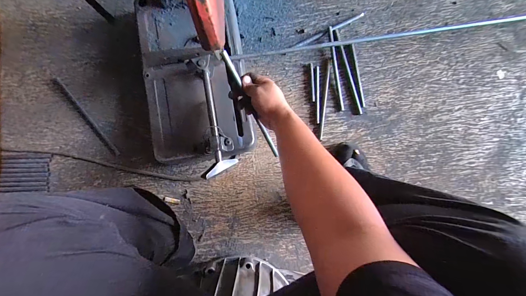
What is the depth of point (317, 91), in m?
0.66
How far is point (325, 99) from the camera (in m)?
0.67
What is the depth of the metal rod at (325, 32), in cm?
68.4
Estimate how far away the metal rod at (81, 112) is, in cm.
64.7
